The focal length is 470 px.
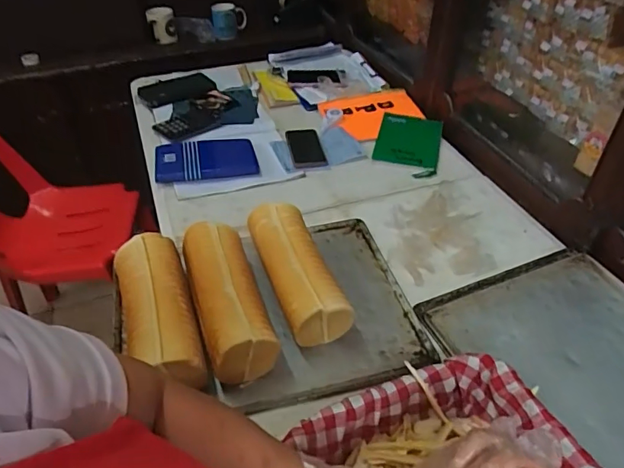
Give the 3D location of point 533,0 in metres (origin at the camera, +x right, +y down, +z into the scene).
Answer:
(0.430, -0.454, 0.916)

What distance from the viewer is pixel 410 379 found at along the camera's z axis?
1.840ft

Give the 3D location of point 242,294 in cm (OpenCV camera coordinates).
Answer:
(-9.6, 8.4, 65.2)

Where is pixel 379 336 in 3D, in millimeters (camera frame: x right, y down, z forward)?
(102, 155, 711)

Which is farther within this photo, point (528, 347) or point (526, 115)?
point (526, 115)

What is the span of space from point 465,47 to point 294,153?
520 mm

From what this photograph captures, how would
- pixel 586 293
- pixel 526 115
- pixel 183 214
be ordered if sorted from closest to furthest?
pixel 586 293 < pixel 183 214 < pixel 526 115

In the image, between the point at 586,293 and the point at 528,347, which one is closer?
the point at 528,347

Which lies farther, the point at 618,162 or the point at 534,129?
the point at 534,129

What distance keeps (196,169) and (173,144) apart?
0.336 feet

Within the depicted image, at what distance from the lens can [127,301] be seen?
63.7 centimetres

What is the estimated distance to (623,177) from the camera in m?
0.751

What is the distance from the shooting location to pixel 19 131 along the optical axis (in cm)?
138.0

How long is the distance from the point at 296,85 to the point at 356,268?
63.6 centimetres

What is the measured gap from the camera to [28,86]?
4.372 ft

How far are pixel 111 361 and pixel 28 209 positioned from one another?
1154mm

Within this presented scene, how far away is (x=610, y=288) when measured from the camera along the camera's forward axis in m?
0.768

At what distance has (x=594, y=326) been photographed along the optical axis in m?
0.717

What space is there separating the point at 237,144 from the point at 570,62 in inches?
26.93

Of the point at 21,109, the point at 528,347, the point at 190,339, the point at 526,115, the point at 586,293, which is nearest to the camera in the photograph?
the point at 190,339

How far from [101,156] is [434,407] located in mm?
1273

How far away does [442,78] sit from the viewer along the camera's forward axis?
1240 millimetres

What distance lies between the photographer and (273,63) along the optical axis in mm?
1317
